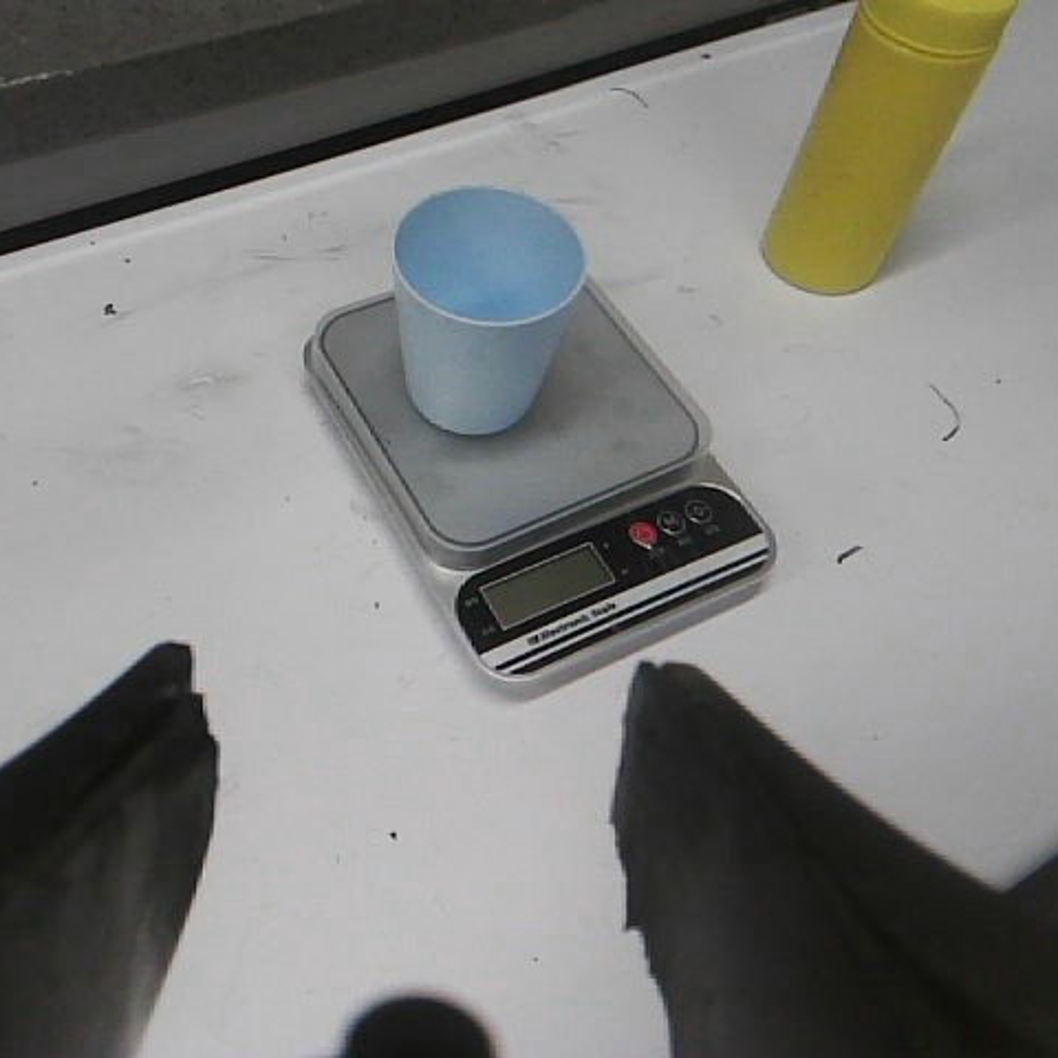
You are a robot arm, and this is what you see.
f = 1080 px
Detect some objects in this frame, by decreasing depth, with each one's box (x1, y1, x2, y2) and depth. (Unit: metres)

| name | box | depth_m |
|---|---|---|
| yellow bottle | [763, 0, 1016, 293] | 0.475 |
| light blue cup | [395, 187, 584, 434] | 0.462 |
| digital kitchen scale | [304, 282, 774, 692] | 0.451 |

